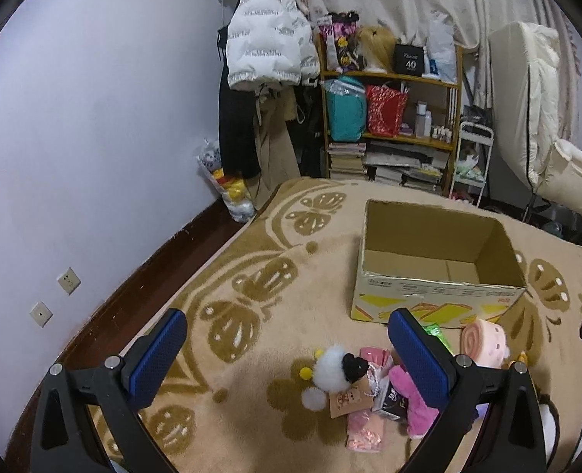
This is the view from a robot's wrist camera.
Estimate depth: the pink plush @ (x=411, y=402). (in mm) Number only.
177

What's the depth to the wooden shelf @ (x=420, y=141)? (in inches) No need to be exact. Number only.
39

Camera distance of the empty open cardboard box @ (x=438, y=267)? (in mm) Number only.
362

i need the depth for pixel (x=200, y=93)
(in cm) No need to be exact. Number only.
103

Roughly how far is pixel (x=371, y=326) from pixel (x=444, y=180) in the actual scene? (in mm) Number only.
1124

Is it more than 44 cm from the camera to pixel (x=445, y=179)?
yes

